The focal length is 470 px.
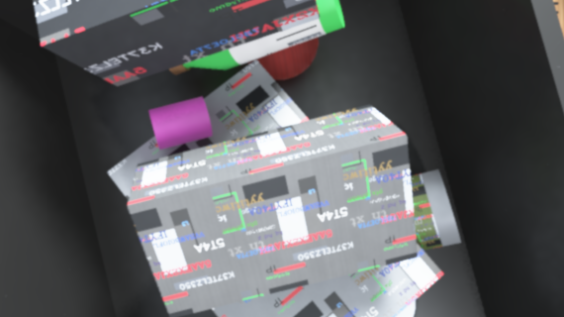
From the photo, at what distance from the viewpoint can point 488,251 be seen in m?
0.454

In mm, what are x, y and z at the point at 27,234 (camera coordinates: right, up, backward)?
(-206, -61, -363)

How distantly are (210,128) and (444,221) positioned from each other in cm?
21.0

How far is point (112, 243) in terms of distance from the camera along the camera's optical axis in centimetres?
50.2

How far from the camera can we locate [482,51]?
37.1 centimetres

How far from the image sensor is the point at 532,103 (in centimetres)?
32.4

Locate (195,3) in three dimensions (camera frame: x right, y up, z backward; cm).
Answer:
(-5.5, 9.7, -29.5)

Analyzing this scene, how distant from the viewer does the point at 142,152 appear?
394 mm

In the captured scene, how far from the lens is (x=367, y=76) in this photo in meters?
0.515

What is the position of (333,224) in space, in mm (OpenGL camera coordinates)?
(34, -44, -321)

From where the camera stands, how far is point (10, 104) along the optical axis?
1.273 ft

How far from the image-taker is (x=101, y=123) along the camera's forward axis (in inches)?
20.02

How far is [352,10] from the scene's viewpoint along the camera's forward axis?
51.8cm
